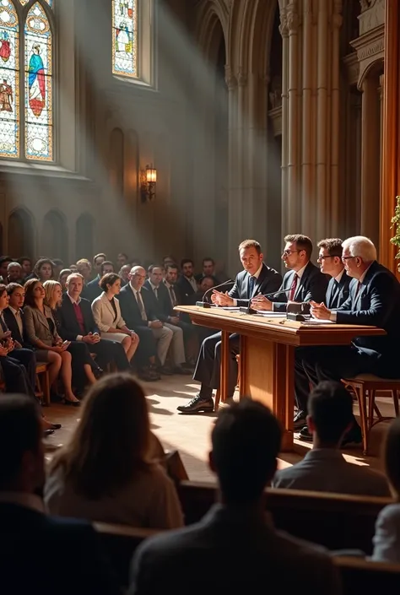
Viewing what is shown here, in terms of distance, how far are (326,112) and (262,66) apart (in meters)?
3.21

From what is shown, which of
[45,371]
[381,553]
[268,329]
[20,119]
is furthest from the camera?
[20,119]

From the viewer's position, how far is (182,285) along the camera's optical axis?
10633mm

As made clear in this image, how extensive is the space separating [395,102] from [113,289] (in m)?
3.69

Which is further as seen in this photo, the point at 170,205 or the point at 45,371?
the point at 170,205

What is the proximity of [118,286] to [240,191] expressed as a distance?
6454 mm

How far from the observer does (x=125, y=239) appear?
15.0 metres

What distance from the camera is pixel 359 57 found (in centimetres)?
1073

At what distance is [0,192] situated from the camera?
43.4 ft

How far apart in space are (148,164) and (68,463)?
44.8 feet

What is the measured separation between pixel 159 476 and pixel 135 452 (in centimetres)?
10

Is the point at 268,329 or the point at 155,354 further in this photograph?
the point at 155,354

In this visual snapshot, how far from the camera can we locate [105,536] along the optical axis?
169 centimetres

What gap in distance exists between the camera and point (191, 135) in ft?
52.2

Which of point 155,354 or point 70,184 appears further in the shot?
point 70,184

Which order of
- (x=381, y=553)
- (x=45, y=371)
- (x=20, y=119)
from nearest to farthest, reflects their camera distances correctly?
(x=381, y=553)
(x=45, y=371)
(x=20, y=119)

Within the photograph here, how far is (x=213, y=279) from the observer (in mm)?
10633

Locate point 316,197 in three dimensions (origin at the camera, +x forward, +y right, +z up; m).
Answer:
(11.64, 1.87, 1.60)

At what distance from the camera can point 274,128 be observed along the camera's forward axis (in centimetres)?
1423

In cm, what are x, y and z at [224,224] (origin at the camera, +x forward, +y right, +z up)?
(1631, 56, 166)

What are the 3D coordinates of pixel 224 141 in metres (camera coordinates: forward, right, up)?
(16.03, 0.53, 3.46)

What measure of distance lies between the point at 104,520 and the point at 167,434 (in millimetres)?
3989

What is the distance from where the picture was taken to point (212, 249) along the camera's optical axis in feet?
52.4
